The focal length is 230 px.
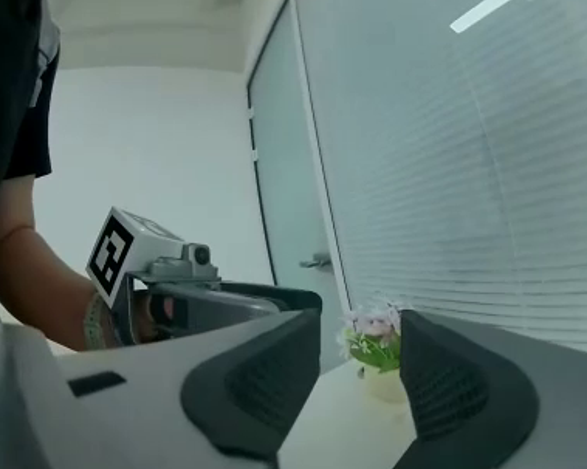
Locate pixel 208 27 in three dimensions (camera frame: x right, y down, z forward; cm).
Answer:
(-91.3, -181.6, 168.3)

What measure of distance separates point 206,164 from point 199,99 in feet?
1.692

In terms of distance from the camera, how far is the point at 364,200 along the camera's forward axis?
2.080 ft

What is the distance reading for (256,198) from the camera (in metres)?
1.689

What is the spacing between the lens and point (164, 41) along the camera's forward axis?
1.561 meters

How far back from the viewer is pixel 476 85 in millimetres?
276

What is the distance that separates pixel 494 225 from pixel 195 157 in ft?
5.594

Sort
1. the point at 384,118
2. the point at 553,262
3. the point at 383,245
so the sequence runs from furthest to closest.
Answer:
1. the point at 383,245
2. the point at 384,118
3. the point at 553,262

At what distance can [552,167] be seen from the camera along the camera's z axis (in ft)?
0.665

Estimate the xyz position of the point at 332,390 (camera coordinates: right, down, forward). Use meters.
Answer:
(0.074, 0.381, 0.531)

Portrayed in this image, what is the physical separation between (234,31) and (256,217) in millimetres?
1765

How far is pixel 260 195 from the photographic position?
1651 mm

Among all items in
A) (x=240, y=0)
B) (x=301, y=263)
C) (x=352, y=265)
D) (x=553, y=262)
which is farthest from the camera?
(x=240, y=0)

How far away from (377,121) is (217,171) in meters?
1.330

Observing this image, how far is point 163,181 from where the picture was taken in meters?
1.500

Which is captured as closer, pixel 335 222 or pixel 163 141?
pixel 335 222

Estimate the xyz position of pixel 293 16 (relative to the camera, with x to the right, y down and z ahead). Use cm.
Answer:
(-6.4, -98.8, 81.9)

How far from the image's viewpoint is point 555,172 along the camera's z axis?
20.0cm

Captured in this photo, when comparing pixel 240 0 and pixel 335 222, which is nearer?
pixel 335 222

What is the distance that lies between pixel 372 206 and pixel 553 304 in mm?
473

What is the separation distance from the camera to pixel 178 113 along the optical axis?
153.6 cm

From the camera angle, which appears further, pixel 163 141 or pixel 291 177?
pixel 163 141

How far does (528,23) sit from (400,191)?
0.434 m
